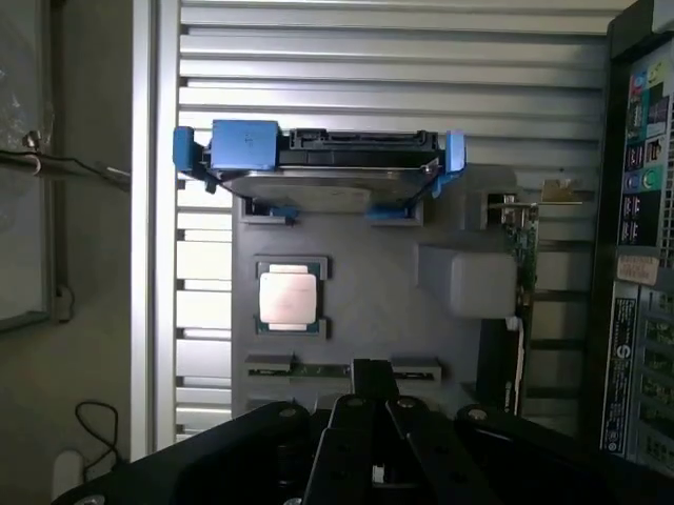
- Which object lies further away from the lens, the hard drive at x=315, y=167 or the grey holder block at x=358, y=264? Answer in a sentence.
- Ranking the hard drive at x=315, y=167 and the grey holder block at x=358, y=264 by depth, the farther comes out as the grey holder block.
- Say the depth of the ram at x=339, y=370. Report lengths in metres. A rough figure will do. Answer in a sentence.
- The range from the camera to the ram at x=339, y=370 is 0.32 m.
- Along the viewing direction, how far away is the processor chip at x=292, y=296? Report lengths in metres. A rough figure will do. Answer in a sentence.
- The depth of the processor chip at x=292, y=296 is 0.31 m.
- How far does the camera sit from the point at x=38, y=481? Report lengths in metres. A rough figure will do. Answer in a sentence.
- The photo places the point at x=38, y=481 at a depth of 1.23 m.
- Is the point at x=404, y=402 nearer to the point the photo was taken from than the point at x=442, y=317? Reply YES or NO.
- YES.
- For this image, determine the depth of the point at x=204, y=403. Report lengths in metres. A rough figure will do. Answer in a sentence.
- By my estimate, the point at x=204, y=403 is 0.34 m from the camera.
